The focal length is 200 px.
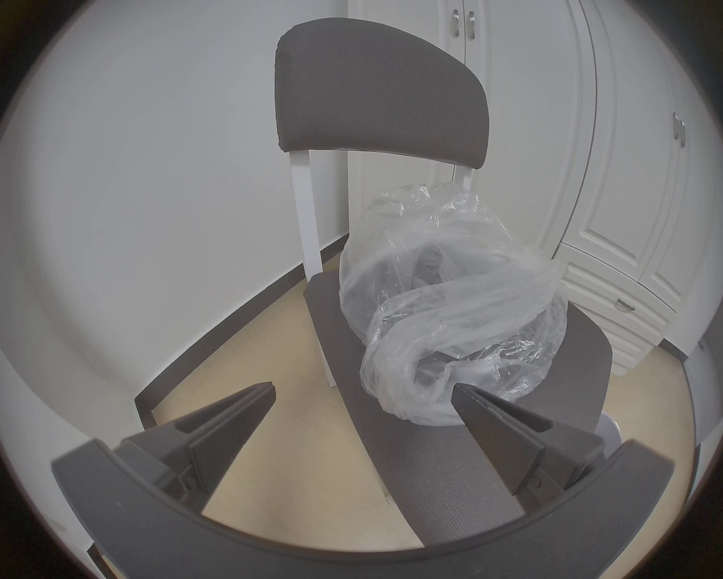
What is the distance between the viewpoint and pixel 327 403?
1.745 feet

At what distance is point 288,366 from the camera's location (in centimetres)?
62.5

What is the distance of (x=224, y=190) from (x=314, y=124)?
539 millimetres

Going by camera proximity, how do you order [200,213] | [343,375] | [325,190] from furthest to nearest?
[325,190], [200,213], [343,375]

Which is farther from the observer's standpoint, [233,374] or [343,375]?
[233,374]

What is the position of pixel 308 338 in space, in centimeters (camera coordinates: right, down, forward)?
(-19.9, 18.3, 72.3)

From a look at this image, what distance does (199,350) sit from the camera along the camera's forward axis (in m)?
0.581

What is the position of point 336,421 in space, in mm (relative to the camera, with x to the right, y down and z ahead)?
(-69, 374, 489)

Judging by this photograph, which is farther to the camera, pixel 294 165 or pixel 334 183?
pixel 334 183

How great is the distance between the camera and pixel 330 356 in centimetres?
18.6

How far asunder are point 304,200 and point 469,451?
1.021 ft

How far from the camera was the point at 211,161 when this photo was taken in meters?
0.436

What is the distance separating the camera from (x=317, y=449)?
0.425 meters

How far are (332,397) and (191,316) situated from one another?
55.0 cm

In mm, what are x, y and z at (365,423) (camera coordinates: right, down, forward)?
(4, 103, 133)

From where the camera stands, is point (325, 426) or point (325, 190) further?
point (325, 190)

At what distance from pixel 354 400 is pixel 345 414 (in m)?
0.448

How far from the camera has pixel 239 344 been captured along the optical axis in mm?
682

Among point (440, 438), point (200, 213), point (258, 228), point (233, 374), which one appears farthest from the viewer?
point (258, 228)

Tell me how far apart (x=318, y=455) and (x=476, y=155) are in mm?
783

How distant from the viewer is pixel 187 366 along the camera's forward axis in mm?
541

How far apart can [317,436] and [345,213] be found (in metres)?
1.085

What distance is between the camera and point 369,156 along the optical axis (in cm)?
62.3
